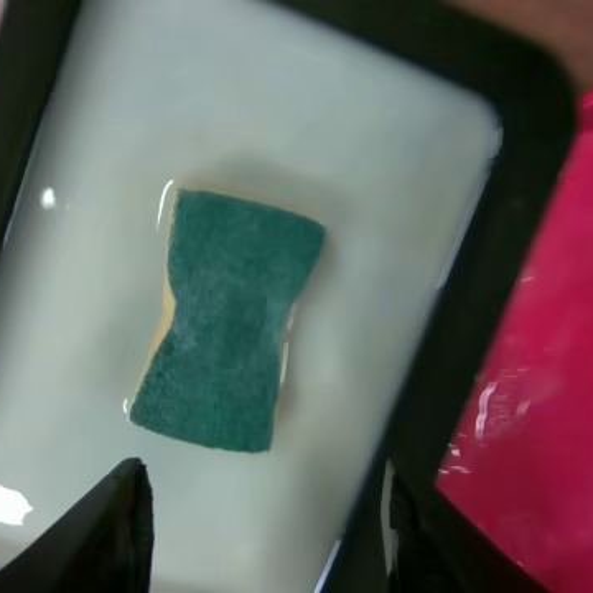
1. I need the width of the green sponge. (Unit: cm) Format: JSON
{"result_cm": 4}
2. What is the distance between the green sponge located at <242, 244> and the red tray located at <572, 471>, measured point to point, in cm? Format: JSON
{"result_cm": 19}
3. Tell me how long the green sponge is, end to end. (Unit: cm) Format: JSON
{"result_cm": 9}
